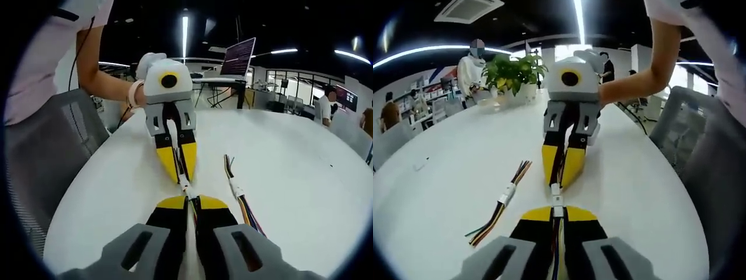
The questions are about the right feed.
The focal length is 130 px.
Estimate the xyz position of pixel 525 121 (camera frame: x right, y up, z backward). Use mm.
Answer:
(-114, 63, -424)

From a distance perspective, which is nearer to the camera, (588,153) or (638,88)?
(588,153)

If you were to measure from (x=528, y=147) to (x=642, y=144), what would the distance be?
0.257 metres

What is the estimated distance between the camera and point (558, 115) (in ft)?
0.620

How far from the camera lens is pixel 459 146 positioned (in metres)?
0.286

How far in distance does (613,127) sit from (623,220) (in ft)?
0.944

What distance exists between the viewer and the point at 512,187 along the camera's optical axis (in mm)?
154

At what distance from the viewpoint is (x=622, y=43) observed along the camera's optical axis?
374.2 centimetres

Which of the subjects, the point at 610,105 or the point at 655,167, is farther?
the point at 610,105

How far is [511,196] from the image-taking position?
0.493 feet

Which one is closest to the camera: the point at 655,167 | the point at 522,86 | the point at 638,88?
the point at 655,167

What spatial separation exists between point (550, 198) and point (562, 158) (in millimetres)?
58

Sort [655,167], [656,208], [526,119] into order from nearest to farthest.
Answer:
[656,208], [655,167], [526,119]

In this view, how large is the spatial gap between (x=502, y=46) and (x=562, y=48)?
2597 mm

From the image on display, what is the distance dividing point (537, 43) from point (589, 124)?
6057mm

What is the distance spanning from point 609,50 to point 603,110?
5408mm

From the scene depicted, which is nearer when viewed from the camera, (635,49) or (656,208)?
(656,208)

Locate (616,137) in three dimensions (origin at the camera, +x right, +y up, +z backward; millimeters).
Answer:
(139, 8, -296)

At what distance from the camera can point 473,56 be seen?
3.460 feet

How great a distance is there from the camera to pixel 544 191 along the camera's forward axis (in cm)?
15.8

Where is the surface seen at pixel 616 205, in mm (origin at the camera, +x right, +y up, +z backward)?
(68, -78, -130)

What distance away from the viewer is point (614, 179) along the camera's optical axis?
172mm

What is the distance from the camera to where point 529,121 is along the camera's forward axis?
42.3cm
